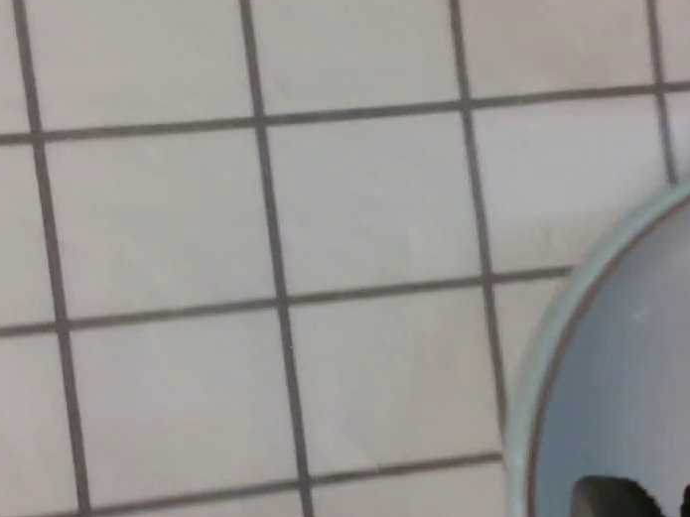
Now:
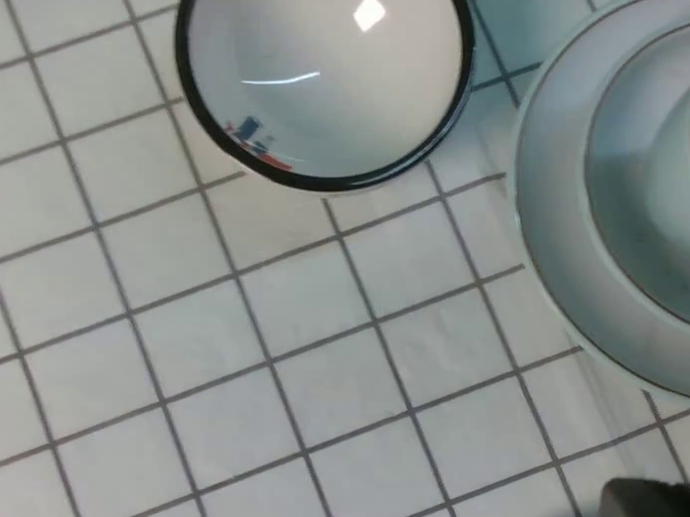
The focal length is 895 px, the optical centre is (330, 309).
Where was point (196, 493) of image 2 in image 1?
[304, 482]
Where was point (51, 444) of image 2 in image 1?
[59, 324]
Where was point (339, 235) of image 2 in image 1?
[659, 87]
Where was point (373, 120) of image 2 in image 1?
out of view
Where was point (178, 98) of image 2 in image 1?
out of view
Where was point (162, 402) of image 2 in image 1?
[281, 301]
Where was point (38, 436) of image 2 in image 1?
[38, 302]
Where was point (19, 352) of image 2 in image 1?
[34, 135]
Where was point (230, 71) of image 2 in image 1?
out of view
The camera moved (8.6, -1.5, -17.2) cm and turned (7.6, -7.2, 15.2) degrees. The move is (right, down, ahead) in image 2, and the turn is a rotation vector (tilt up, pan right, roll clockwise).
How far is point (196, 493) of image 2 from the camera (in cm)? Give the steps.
Match in image 1: (304, 482)
Lens distortion: small
Without the rotation = (304, 482) rotated by (-7.6, 7.2, -15.2) degrees = (481, 595)
Disparity in x = 481 - 196 = 285 px
Pixels from centre = 481 - 330 = 151 px
Depth = (focal length × move right - pixels from centre × move ahead) / disparity = (895 × 8.6 - 151 × (-17.2)) / 285 = (7697 - (-2597.2)) / 285 = 10294.2 / 285 = 36.1 cm
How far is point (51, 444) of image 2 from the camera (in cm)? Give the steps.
Match in image 1: (59, 324)
Lens distortion: small
Without the rotation = (59, 324) rotated by (-7.6, 7.2, -15.2) degrees = (202, 496)
Disparity in x = 202 - 51 = 151 px
Pixels from centre = 202 - 330 = -128 px
Depth = (focal length × move right - pixels from centre × move ahead) / disparity = (895 × 8.6 - (-128) × (-17.2)) / 151 = (7697 - 2201.6) / 151 = 5495.4 / 151 = 36.4 cm
